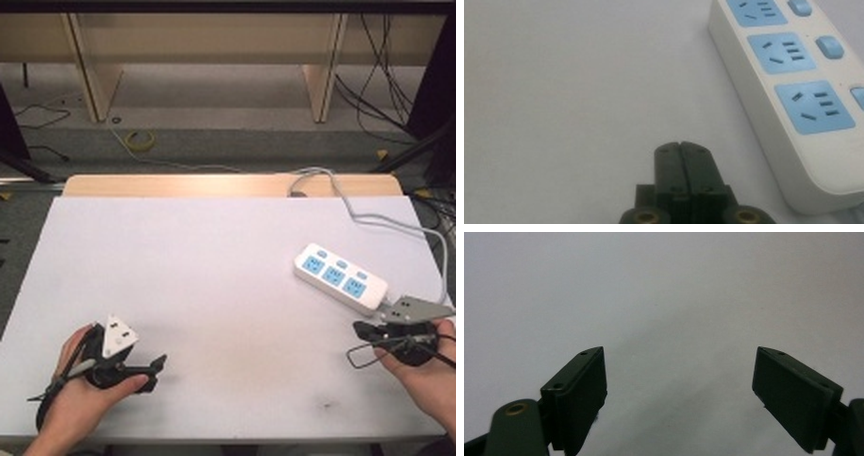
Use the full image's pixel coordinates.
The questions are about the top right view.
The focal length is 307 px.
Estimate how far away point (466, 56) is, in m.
0.207
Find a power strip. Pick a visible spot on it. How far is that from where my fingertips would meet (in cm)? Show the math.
Where the fingertips would meet: pixel (676, 164), depth ≈ 11.2 cm
Power strip: pixel (812, 83), depth ≈ 17.1 cm
Ahead = object depth - fingertip depth = 17.1 - 11.2 = 5.9 cm
Right of the fingertips ≈ 8.1 cm
Down from the fingertips ≈ -4.2 cm
Distance = √(ahead² + right² + down²) = √(5.9² + 8.1² + (-4.2)²) = 10.9 cm
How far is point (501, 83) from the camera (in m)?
0.197
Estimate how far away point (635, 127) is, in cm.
18.5
